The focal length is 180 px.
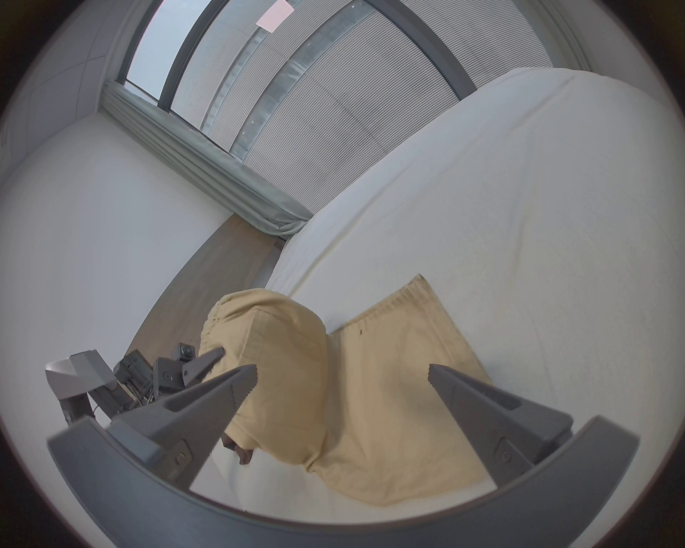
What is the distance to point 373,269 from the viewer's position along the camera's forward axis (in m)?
0.392

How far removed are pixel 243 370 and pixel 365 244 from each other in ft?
1.421

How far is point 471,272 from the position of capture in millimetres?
219

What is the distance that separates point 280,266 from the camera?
109.5 cm

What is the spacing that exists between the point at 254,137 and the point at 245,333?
1423mm

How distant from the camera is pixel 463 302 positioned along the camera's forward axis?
208mm

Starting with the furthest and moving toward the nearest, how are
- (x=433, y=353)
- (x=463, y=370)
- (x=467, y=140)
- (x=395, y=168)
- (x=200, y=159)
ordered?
1. (x=200, y=159)
2. (x=395, y=168)
3. (x=467, y=140)
4. (x=433, y=353)
5. (x=463, y=370)

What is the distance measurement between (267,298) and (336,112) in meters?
1.240

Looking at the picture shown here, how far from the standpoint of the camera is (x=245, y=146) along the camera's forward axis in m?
1.048

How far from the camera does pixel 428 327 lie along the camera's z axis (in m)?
0.225

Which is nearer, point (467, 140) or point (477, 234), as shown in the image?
point (477, 234)

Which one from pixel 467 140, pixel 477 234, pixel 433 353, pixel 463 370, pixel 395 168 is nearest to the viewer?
pixel 463 370

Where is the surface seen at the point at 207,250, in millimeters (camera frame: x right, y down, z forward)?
(-829, -146, 982)

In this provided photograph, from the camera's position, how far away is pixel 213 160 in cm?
95.5

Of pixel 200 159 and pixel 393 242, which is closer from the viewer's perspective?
pixel 393 242

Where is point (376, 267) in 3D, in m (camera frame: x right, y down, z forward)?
(0.073, -0.016, 0.388)

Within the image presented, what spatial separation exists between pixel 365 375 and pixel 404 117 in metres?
1.321

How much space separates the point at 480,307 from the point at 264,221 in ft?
4.387

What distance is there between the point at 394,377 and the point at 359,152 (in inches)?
50.66

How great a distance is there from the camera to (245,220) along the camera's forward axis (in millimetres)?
1266

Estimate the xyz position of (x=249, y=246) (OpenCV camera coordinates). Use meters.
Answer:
(-0.648, -0.195, 1.204)

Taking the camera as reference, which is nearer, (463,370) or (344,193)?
(463,370)

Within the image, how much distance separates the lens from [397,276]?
1.066 feet
